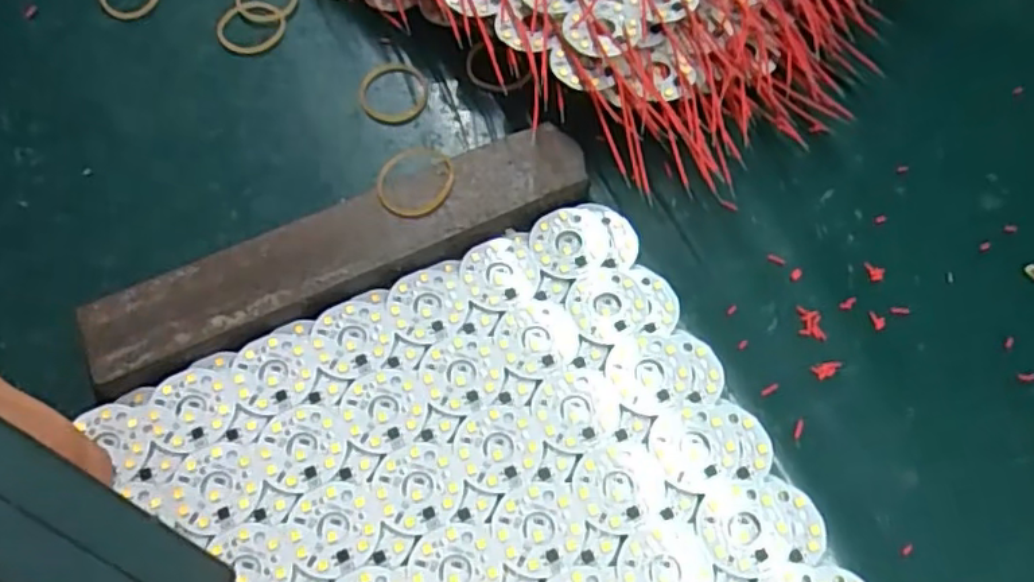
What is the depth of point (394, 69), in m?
0.344
